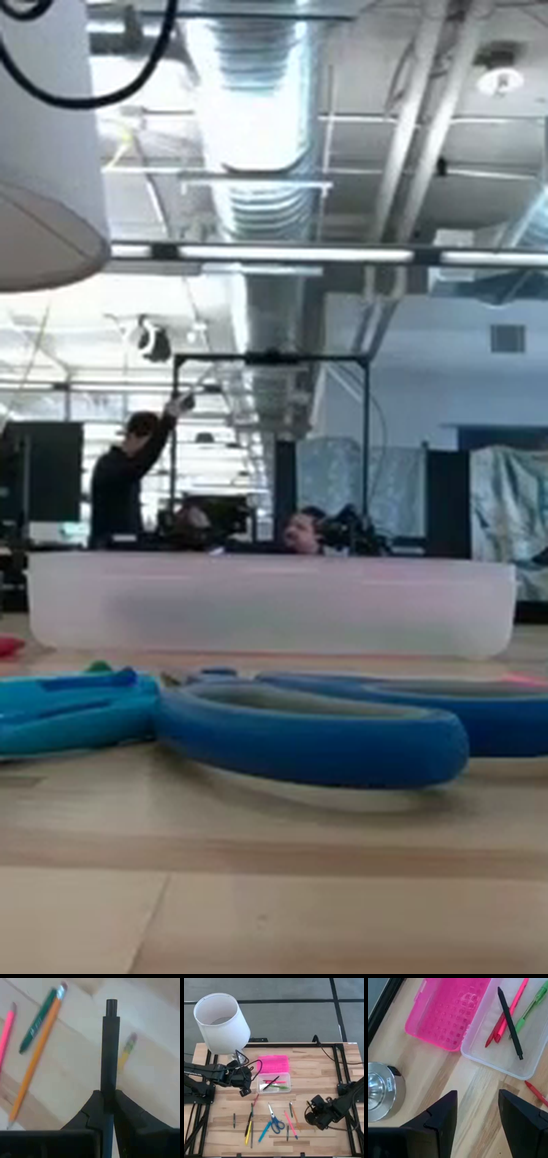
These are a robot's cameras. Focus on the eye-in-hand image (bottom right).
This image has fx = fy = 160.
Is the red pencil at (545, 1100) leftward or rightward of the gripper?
Right.
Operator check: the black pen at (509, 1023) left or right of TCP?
Right.
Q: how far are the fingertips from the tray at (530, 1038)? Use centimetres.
About 23.2 centimetres.
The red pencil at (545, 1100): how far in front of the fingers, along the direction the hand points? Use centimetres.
About 14.3 centimetres.
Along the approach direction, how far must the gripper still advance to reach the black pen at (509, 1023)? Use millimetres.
About 213 millimetres.
